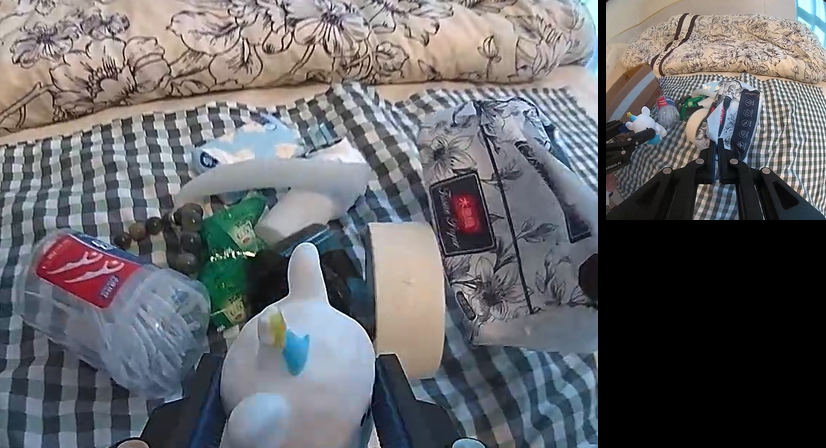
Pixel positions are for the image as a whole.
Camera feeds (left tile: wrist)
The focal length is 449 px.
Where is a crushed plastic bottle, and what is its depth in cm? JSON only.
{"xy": [117, 306], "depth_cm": 18.5}
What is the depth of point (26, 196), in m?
0.30
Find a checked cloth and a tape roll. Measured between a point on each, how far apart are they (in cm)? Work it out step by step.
Checked cloth: at (568, 444), depth ≈ 20.6 cm
Tape roll: at (408, 301), depth ≈ 18.4 cm
Gap in the image plane ≈ 14.2 cm
Depth gap = 20.6 - 18.4 = 2.2 cm
Total distance = √(gap in the image plane² + depth gap²) = √(14.2² + 2.2²) = 14.4 cm
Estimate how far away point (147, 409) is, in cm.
20.6
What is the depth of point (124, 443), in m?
0.08
